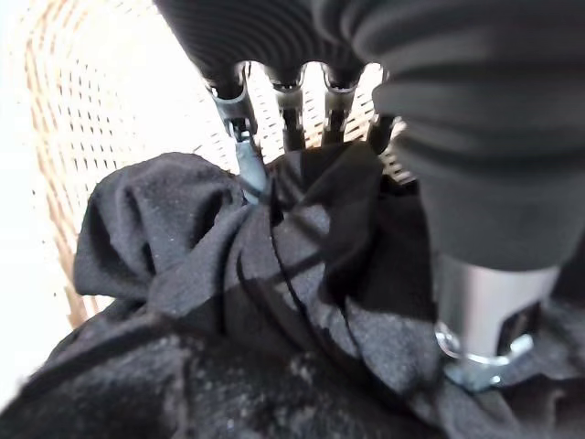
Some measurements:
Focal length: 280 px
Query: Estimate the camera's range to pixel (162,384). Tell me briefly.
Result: Judging by eye, pixel (162,384) is 7.6 cm from the camera.
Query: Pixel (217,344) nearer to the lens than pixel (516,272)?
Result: no
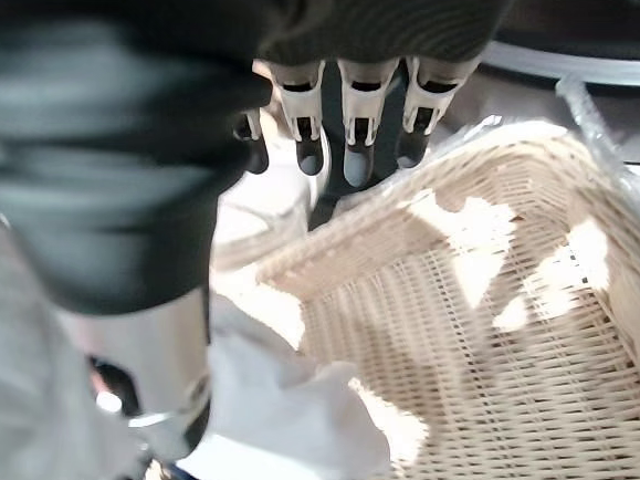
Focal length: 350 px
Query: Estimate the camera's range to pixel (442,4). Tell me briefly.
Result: Judging by eye, pixel (442,4) is 6.6 cm from the camera.
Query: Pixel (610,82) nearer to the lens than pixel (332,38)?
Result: no
